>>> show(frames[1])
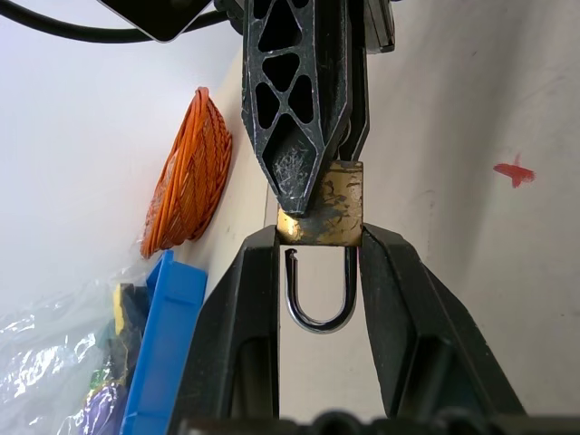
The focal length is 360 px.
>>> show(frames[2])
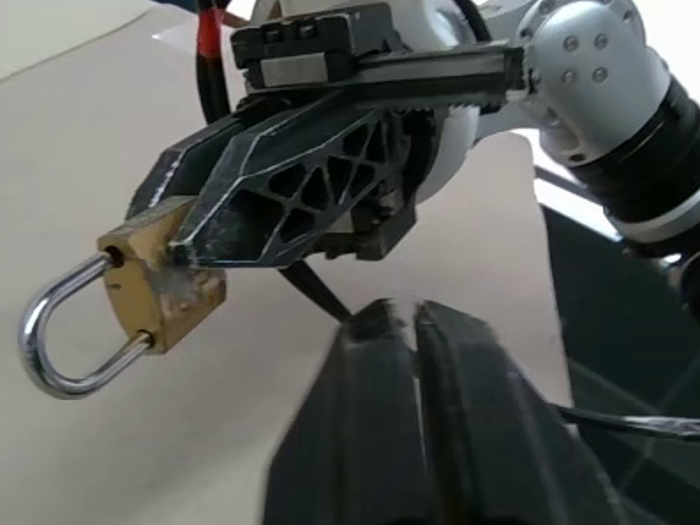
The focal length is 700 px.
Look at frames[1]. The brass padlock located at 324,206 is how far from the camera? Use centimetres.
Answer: 9.0 centimeters
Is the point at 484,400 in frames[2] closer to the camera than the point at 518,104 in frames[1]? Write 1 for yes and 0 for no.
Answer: 1
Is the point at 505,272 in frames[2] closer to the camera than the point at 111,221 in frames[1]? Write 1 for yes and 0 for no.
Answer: 1
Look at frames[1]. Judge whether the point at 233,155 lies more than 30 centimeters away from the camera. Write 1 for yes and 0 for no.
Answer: 1
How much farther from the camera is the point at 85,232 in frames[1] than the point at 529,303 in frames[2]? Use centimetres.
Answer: 19.7 centimeters
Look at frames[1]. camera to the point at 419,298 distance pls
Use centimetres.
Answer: 6.5 centimeters
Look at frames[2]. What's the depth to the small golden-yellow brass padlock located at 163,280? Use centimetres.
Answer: 12.0 centimeters
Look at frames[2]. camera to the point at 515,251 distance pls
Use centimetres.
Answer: 43.0 centimeters
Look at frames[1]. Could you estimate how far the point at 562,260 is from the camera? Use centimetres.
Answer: 9.8 centimeters
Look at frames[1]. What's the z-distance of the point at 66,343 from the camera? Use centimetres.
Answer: 42.1 centimeters
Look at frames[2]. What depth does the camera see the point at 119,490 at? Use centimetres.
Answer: 21.8 centimeters
